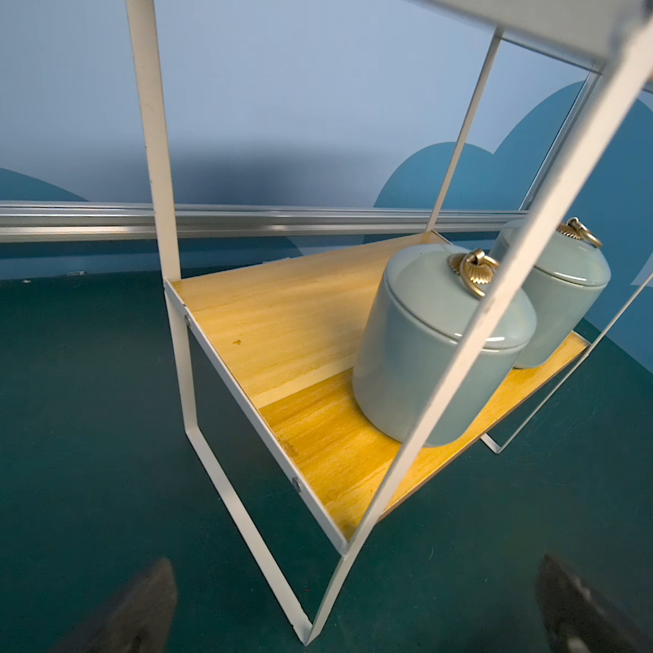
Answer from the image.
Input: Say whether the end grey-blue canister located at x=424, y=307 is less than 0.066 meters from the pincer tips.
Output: nope
